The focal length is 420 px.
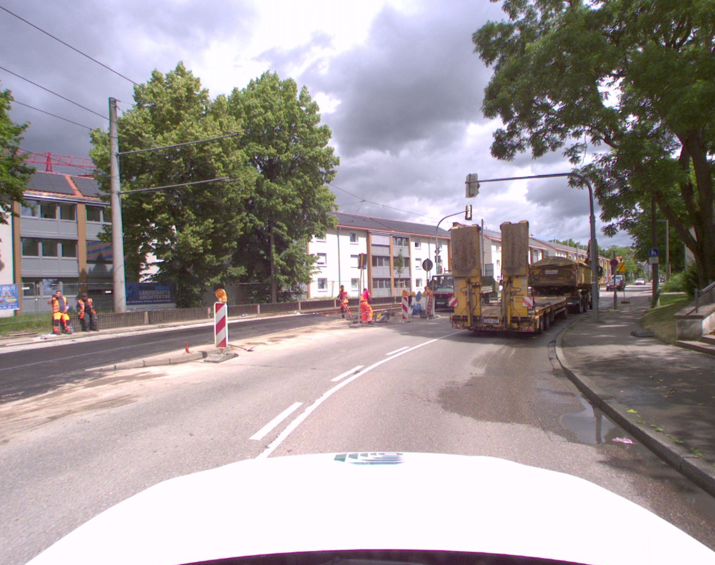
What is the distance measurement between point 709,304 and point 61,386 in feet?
43.5

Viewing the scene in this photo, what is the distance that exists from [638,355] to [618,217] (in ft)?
24.2

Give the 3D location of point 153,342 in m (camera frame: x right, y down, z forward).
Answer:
(-6.15, 1.79, 12.89)

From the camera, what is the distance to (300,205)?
30811mm

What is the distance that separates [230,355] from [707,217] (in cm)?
1809

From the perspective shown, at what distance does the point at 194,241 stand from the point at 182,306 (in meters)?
4.45

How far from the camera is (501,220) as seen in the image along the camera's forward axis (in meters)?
12.6

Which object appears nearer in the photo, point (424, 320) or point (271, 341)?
point (271, 341)

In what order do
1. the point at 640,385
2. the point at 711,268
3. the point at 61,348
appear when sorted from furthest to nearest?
1. the point at 711,268
2. the point at 61,348
3. the point at 640,385

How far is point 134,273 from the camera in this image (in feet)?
88.8

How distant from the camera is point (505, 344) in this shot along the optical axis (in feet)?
37.7

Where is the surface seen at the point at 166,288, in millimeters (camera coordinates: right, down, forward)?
(-11425, 393, 25613)

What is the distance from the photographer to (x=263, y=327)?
56.1ft

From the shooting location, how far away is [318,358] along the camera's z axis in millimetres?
9526

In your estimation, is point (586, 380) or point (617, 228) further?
point (617, 228)

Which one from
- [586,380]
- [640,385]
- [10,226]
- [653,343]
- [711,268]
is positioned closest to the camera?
[640,385]

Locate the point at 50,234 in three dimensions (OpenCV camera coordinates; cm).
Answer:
(-2061, -316, 2889)

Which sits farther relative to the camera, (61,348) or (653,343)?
(61,348)

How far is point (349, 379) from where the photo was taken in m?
7.36

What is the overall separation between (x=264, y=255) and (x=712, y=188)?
1037 inches

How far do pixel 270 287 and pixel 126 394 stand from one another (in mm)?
25190

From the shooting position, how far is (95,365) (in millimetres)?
8850

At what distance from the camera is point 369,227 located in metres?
49.9
